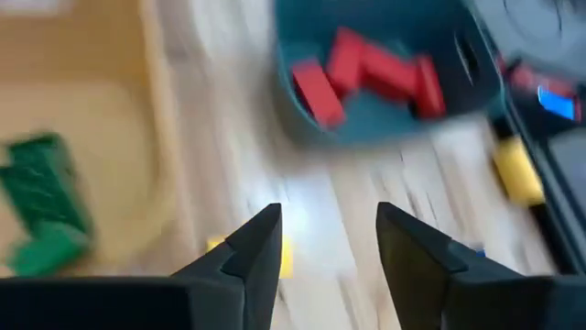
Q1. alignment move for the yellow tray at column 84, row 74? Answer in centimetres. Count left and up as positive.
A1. [19.0, 4.2]

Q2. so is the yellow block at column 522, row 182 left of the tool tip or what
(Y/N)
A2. N.

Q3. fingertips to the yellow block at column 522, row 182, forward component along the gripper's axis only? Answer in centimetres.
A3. 19.9

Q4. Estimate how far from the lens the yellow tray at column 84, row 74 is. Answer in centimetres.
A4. 24.7

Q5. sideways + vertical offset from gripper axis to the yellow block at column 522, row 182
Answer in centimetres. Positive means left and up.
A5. [-23.2, -7.2]

